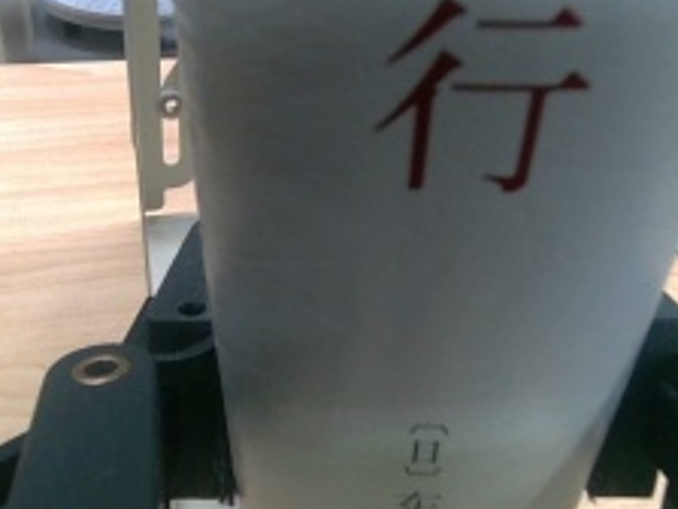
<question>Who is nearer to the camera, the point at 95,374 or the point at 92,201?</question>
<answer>point at 95,374</answer>
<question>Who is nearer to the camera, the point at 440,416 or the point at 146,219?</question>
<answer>point at 440,416</answer>
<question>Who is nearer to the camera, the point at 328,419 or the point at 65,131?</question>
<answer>point at 328,419</answer>
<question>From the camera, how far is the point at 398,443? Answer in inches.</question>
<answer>2.7</answer>
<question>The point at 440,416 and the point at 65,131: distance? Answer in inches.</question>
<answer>11.7</answer>
